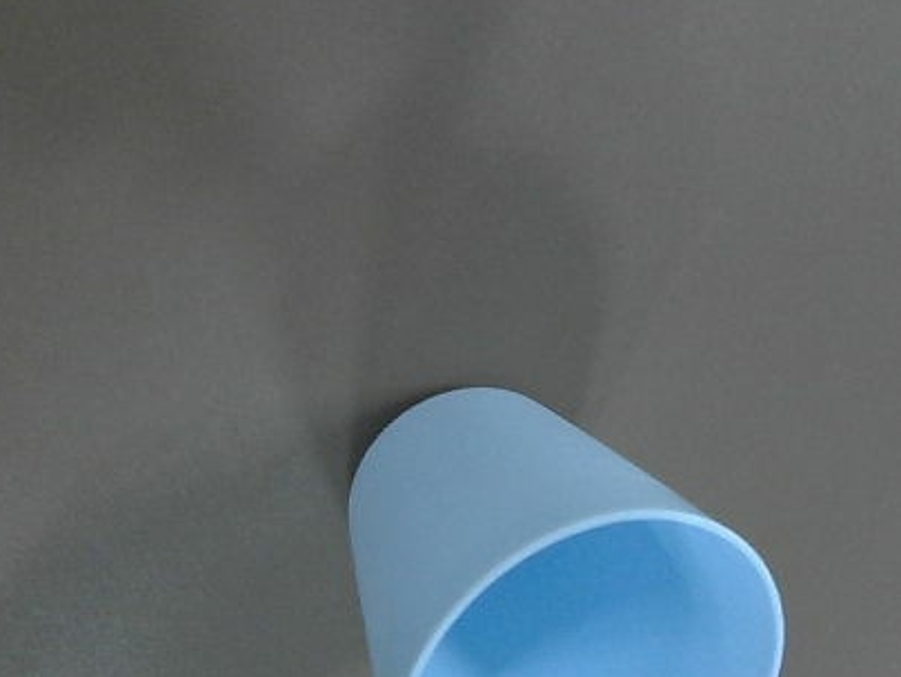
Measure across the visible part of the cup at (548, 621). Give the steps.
Actual size ≈ 7.4 cm
Edge pixels: (372, 657), (770, 577)
Size in the image = √((770 - 372)² + (657 - 577)²) = 406 px
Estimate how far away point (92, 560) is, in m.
0.227
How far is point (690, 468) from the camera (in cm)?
28.4
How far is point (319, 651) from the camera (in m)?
0.258
